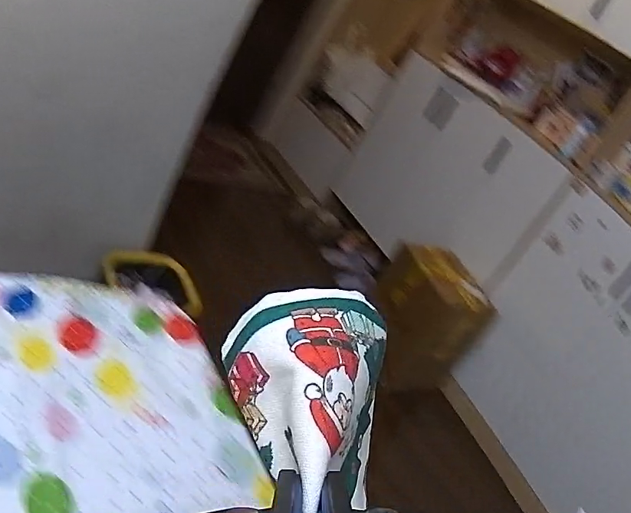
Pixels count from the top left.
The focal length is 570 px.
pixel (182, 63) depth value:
1.23 m
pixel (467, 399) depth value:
2.09 m
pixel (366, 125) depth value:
2.69 m
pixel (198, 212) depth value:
2.42 m
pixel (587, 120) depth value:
1.96 m
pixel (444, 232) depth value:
2.27 m
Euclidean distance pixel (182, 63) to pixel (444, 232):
1.36 m
